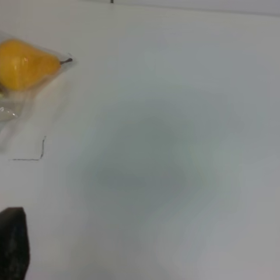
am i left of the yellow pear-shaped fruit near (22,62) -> no
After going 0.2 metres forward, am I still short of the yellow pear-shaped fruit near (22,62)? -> yes
